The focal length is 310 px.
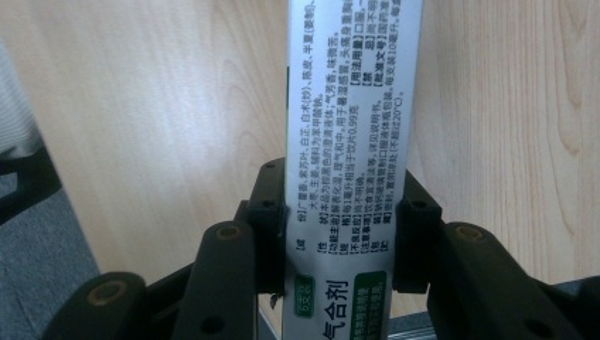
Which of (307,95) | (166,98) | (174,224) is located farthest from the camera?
(174,224)

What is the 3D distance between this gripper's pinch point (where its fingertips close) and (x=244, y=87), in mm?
109

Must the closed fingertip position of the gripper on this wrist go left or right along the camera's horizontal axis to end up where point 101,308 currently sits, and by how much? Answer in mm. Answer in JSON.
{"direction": "left", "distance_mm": 43}

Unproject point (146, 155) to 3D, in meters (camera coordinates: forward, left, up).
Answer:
(0.201, 0.100, 0.010)

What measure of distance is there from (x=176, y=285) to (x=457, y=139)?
0.667 ft

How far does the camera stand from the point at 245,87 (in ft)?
0.636

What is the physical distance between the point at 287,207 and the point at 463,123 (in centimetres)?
17.9

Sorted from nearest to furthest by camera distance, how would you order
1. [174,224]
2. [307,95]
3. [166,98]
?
[307,95], [166,98], [174,224]

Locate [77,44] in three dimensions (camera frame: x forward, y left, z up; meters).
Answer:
(0.182, 0.132, 0.074)

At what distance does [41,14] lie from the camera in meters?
0.177

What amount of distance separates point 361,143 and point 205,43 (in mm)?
152

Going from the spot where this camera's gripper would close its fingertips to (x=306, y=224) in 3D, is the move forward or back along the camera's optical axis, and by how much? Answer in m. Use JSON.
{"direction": "back", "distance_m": 0.036}

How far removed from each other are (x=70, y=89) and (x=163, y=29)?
0.070 m

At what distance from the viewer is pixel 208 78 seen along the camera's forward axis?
7.52 inches

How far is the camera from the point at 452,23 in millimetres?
191

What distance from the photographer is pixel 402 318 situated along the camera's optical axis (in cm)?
24.3

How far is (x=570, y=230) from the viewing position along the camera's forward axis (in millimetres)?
235

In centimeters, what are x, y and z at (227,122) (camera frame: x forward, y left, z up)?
(19.9, 4.7, 3.0)

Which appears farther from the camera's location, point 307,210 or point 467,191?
point 467,191

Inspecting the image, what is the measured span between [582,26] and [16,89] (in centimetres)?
39.2

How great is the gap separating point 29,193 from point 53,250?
0.663 meters

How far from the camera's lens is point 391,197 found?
0.076m

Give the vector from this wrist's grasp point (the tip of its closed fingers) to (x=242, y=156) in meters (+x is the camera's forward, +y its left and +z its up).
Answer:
(0.093, 0.047, 0.015)

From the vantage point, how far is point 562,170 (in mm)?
222

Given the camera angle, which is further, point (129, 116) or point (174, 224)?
point (174, 224)

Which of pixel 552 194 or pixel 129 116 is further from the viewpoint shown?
pixel 552 194

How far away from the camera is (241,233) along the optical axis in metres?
0.073
